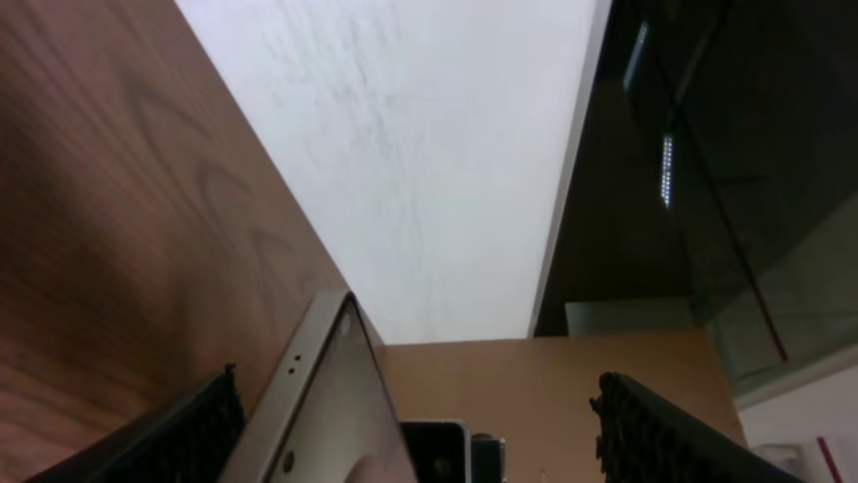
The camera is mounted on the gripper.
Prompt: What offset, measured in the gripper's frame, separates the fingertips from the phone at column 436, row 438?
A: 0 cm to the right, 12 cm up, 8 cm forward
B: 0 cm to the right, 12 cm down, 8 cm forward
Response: B

